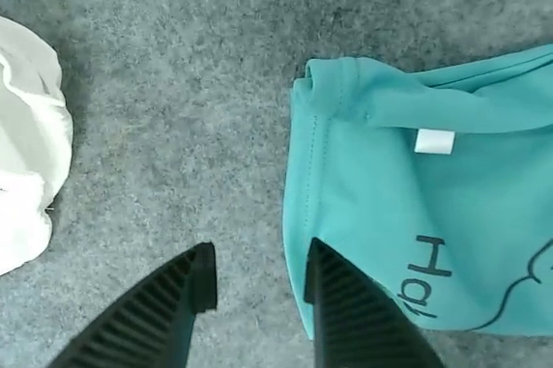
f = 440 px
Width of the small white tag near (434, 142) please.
1.1 cm
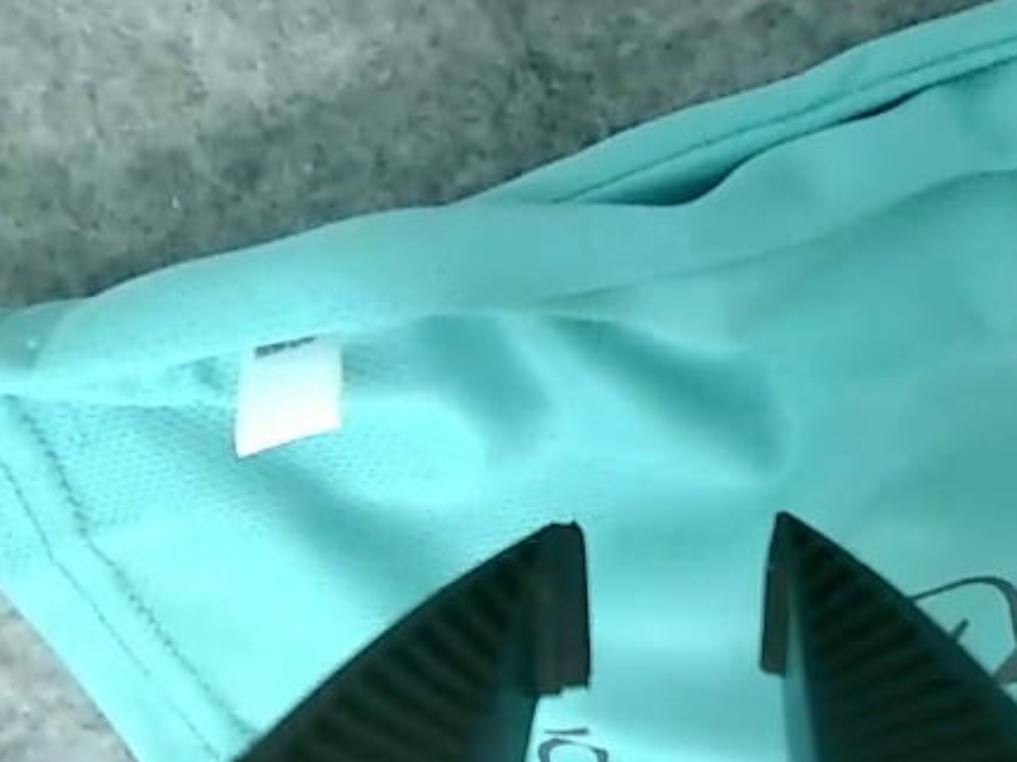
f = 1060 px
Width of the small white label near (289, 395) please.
1.2 cm
